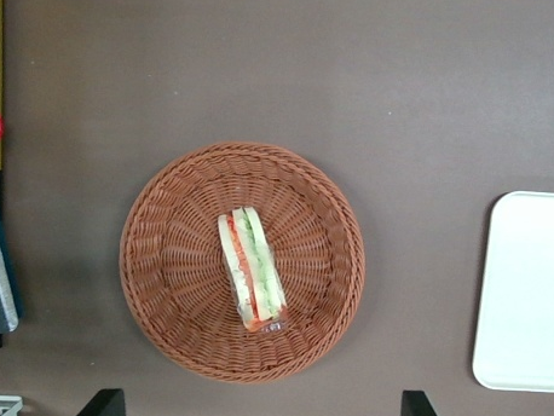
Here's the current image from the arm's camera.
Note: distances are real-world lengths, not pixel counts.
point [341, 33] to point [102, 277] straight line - 0.44 meters.
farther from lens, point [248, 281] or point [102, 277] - Point [102, 277].
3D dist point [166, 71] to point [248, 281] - 0.28 meters.
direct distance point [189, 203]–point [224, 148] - 0.09 meters.
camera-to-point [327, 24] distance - 0.59 meters.
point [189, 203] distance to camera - 0.60 meters.
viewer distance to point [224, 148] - 0.55 meters.
